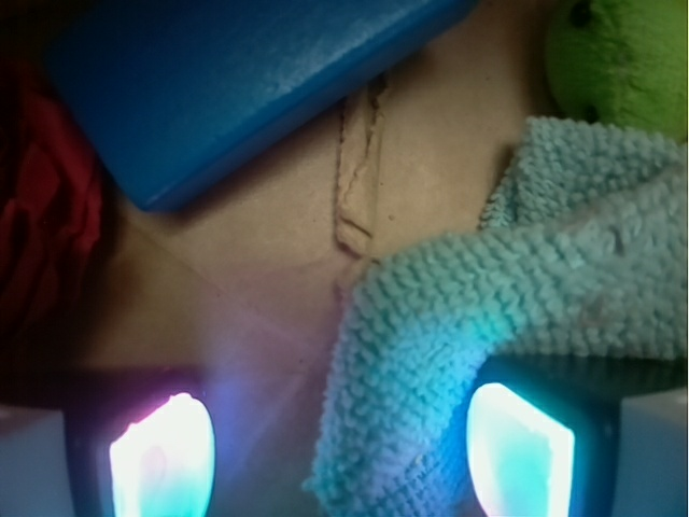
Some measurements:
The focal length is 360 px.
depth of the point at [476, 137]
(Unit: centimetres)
Maybe 8.1 cm.
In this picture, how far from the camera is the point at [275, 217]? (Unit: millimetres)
The point at [275, 217] sits about 81 mm away.
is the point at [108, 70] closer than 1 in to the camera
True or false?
false
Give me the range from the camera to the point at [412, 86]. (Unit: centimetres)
Maybe 8.0 cm.
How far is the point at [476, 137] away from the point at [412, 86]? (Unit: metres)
It's about 0.019 m.
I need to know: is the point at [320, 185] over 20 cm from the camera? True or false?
false
